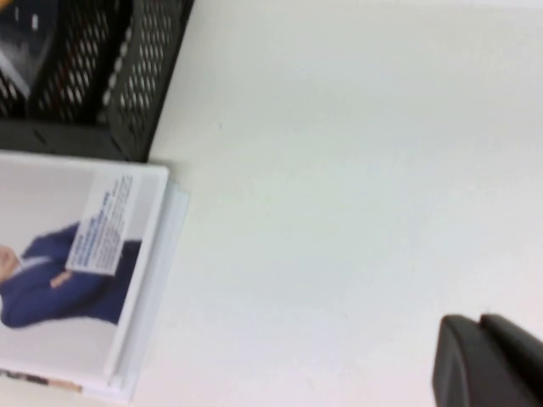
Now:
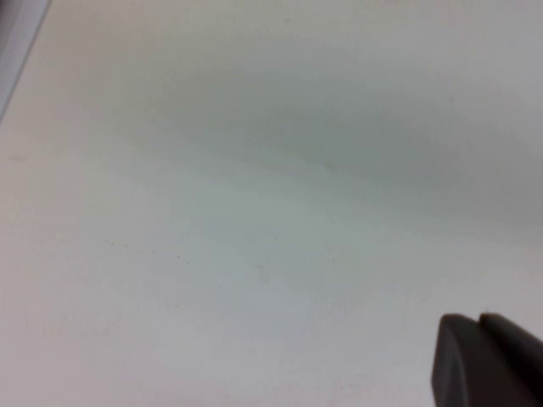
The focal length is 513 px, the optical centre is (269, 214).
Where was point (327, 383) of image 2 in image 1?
out of view
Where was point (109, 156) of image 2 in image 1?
[222, 317]
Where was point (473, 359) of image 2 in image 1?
on the gripper
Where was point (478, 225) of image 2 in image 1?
hidden
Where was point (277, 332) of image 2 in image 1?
out of view
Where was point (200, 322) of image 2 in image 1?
out of view
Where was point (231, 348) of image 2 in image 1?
out of view
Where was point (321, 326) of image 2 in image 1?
out of view
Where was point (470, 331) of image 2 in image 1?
on the gripper
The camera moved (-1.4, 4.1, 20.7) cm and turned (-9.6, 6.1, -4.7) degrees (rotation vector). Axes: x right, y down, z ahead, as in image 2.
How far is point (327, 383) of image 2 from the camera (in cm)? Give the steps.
Match in image 1: out of view, so can't triangulate
Depth ≈ 25.2 cm
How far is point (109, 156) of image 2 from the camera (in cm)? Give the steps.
Match in image 1: (222, 317)
Lens distortion: small
Corrected for the turn = (222, 317) rotated by (9.6, -6.1, 4.7) degrees = (163, 224)
Parallax in y = 224 - 156 = 68 px
Pixels from centre = 224 - 214 = 10 px
Depth = (focal length × move down - pixels from centre × move ahead) / parallax = (513 × 4.1 - 10 × 20.7) / 68 = (2103.3 - 207) / 68 = 1896.3 / 68 = 27.9 cm
